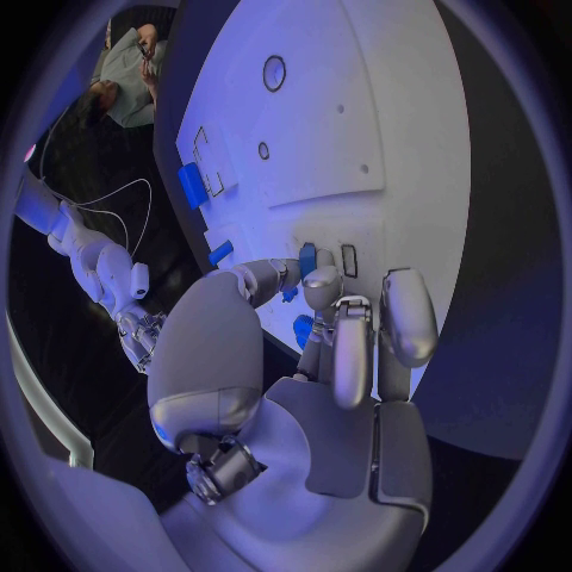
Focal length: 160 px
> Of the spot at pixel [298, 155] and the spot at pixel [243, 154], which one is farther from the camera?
spot at pixel [243, 154]
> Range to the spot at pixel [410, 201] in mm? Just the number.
76
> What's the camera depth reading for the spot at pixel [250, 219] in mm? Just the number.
186
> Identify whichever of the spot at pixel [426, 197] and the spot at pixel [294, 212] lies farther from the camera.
spot at pixel [294, 212]
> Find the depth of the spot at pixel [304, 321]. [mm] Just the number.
208
